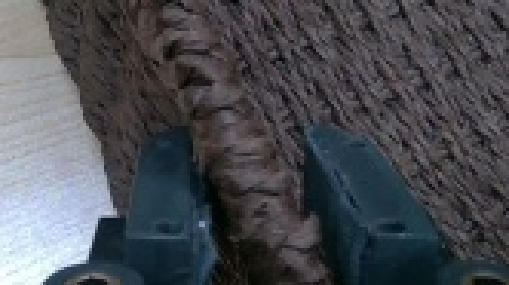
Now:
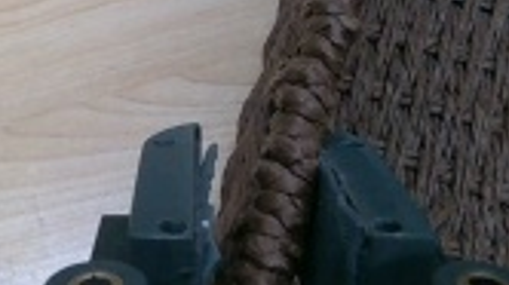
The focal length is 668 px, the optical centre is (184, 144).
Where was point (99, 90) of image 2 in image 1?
out of view
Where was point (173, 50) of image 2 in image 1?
out of view
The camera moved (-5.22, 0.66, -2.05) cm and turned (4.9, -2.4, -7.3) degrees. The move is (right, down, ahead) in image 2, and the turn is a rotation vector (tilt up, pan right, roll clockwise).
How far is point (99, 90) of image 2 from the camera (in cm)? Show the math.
Same point in image 1: out of view, so can't triangulate
Depth ≈ 23.6 cm
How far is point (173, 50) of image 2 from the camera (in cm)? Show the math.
Same point in image 1: out of view, so can't triangulate
Depth ≈ 24.5 cm
